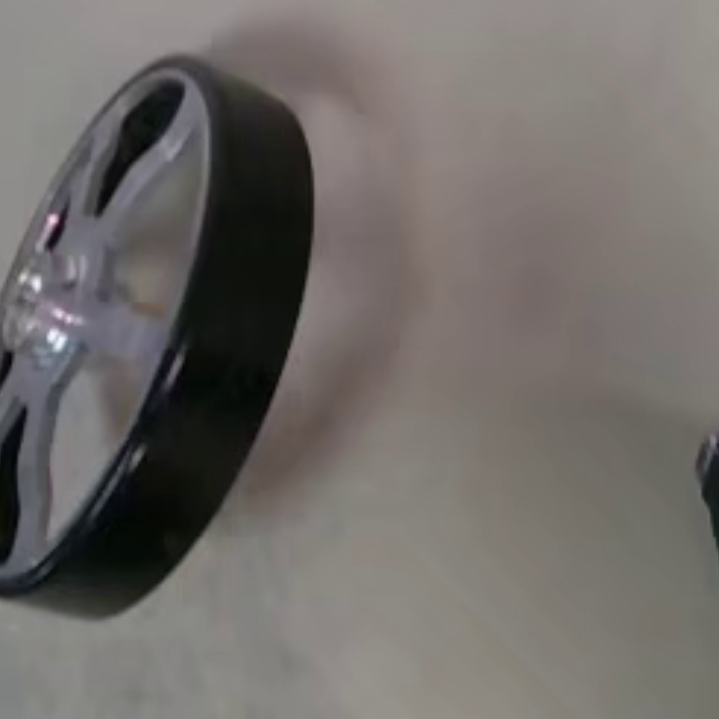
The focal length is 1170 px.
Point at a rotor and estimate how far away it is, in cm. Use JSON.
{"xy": [139, 330], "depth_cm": 13.8}
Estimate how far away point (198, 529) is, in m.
0.132
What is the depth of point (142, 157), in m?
0.151
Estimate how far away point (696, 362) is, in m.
0.106
